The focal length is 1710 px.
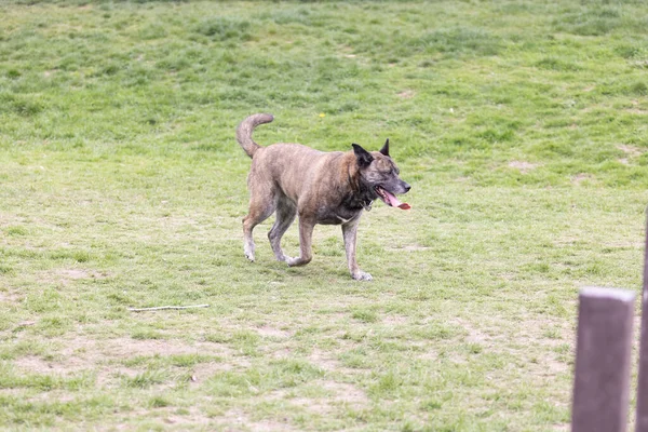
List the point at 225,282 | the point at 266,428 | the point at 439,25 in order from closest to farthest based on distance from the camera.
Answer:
the point at 266,428 → the point at 225,282 → the point at 439,25

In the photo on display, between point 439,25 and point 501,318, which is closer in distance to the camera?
point 501,318

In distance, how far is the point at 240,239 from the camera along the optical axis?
67.0 ft

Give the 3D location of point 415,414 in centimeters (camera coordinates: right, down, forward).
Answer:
(53, 114, 985)

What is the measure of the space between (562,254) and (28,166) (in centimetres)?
1208

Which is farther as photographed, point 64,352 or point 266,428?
point 64,352

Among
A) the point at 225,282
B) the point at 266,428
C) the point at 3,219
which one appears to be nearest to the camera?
the point at 266,428

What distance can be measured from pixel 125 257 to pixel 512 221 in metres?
6.48

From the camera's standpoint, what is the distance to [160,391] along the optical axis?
34.3ft

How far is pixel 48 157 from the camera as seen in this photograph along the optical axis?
98.8 ft

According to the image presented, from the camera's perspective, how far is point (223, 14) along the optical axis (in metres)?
44.9

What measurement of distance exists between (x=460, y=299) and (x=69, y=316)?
368 centimetres

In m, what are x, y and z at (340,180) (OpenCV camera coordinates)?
(0.17, -0.35, 16.89)

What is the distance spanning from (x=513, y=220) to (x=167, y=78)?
17.0 m

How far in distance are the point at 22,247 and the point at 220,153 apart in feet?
43.1

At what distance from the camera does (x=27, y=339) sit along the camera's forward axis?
12414 mm

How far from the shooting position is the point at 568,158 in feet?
97.8

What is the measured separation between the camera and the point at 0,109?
35750 millimetres

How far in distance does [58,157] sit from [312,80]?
28.4 feet

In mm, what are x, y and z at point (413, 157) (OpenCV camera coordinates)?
(1597, -1055, 30609)

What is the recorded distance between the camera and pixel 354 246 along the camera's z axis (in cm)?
1734

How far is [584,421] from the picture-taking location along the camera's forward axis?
5086 mm

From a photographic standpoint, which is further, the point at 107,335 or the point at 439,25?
the point at 439,25
